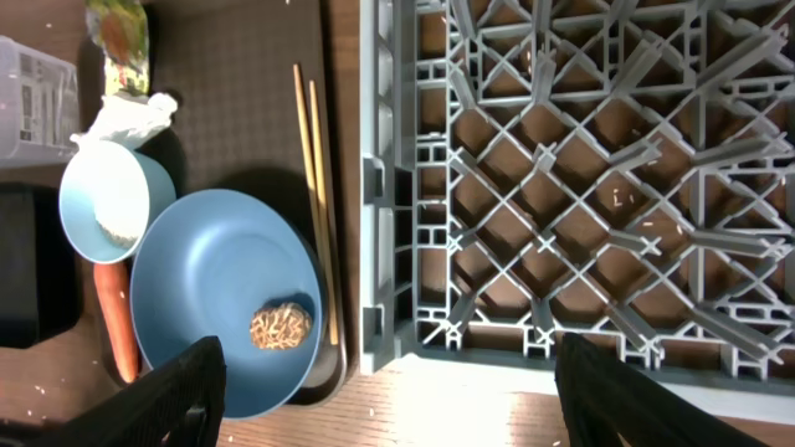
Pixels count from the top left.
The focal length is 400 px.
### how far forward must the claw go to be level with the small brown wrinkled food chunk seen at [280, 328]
8.4 inches

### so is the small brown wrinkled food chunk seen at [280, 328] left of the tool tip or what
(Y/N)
Y

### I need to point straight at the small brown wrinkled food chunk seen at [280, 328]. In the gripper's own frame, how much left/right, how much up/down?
left 4.0 inches, down 6.5 inches

